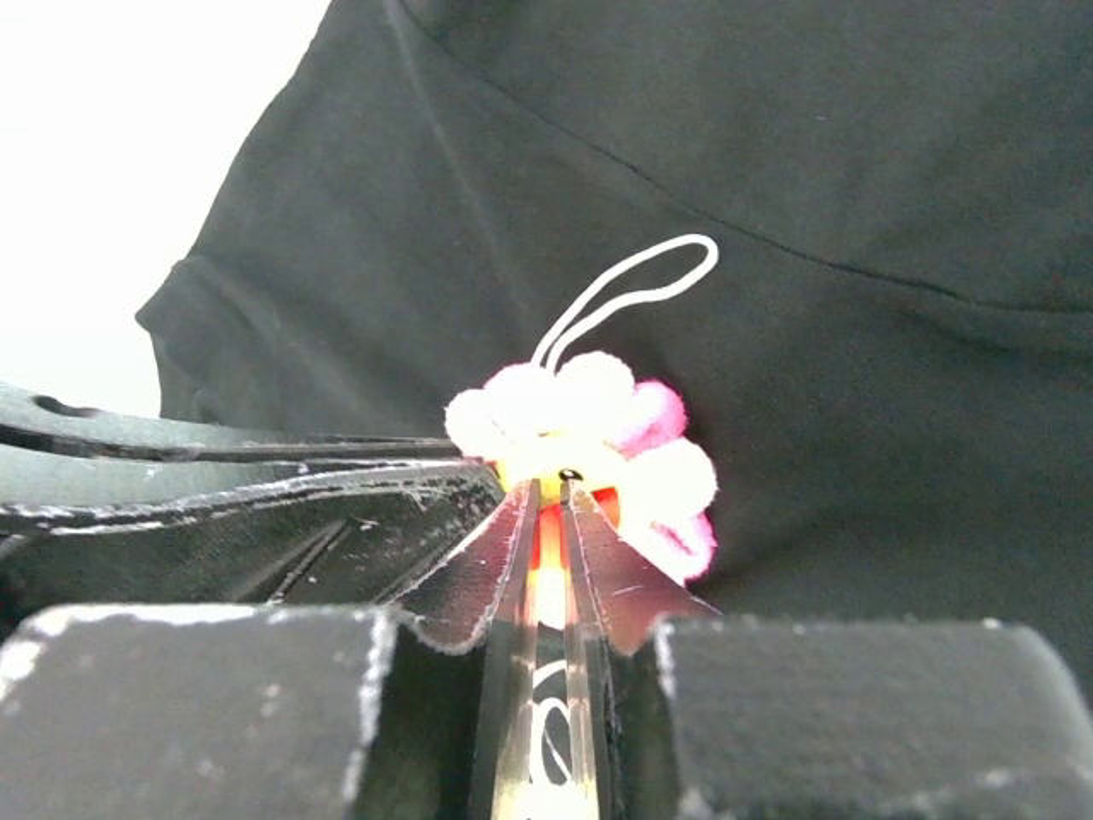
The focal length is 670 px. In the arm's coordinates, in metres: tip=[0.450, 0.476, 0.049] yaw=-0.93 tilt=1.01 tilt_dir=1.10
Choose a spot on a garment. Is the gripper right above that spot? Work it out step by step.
Garment: at (878, 359)
Where the gripper would land: (590, 481)
Offset right in the picture ≈ 0.064 m
Offset up in the picture ≈ 0.027 m
Picture right, in the arm's axes = (cos(yaw), sin(yaw)) = (cos(-0.93), sin(-0.93)) = (0.598, -0.802)
Picture up, in the arm's axes = (-sin(yaw), cos(yaw)) = (0.802, 0.598)
Move = offset right × picture right + offset up × picture up = 0.064 × (0.598, -0.802) + 0.027 × (0.802, 0.598) = (0.060, -0.035) m
New position = tip + move = (0.450, 0.476) + (0.060, -0.035) = (0.510, 0.441) m
Length of the move = √(0.060² + (-0.035)²) = 0.069 m
Lined up (within 0.02 m)? 0.069 ≥ 0.02, so no
